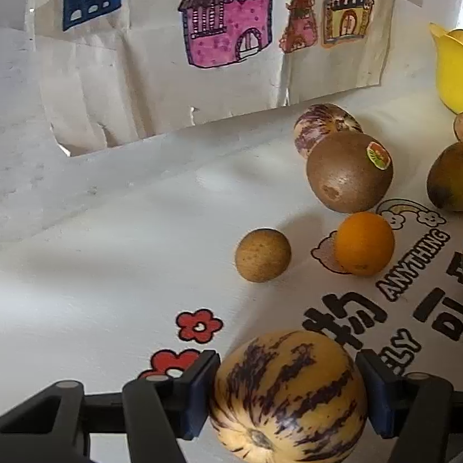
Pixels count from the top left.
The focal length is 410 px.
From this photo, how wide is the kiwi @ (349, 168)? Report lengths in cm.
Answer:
roughly 5.5 cm
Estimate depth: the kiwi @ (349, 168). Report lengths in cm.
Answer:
The kiwi @ (349, 168) sits about 24.6 cm away.
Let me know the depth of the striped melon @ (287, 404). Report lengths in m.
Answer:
Around 0.107 m.
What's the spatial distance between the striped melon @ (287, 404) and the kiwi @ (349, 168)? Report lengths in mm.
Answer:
I get 172 mm.
